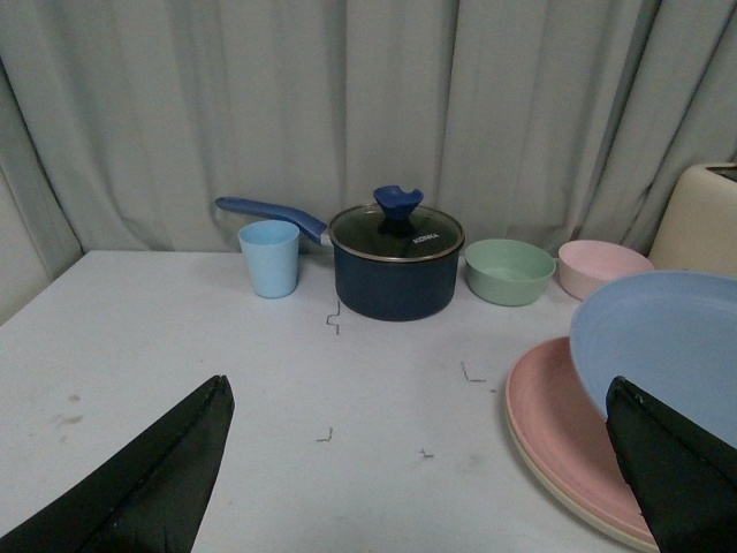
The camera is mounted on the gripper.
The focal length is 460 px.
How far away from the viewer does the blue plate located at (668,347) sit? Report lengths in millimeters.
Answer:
373 millimeters
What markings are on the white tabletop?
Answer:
Small dark angular lines and faint smudges.
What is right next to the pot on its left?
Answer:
A light blue cup is next to the pot on its left.
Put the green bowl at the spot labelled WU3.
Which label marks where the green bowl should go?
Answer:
The green bowl should go at WU3.
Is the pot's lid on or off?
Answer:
The lid is on the pot.
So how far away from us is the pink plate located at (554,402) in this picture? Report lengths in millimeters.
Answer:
432 millimeters
